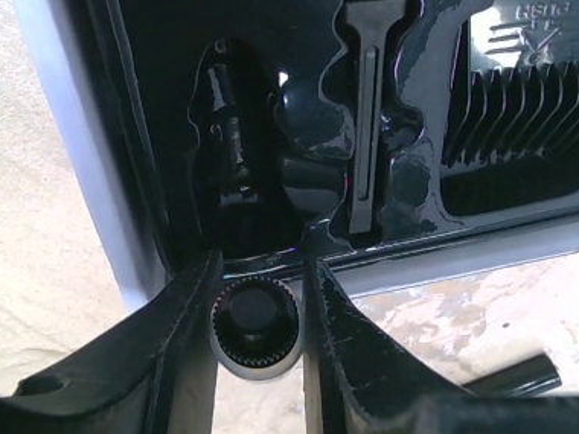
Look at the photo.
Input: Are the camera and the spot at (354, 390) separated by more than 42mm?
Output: Yep
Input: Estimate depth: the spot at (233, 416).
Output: About 326mm
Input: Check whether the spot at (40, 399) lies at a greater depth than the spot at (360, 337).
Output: Nope
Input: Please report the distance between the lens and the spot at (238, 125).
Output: About 125mm
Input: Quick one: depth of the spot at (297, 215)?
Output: About 150mm
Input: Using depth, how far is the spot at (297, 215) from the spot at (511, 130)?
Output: About 59mm
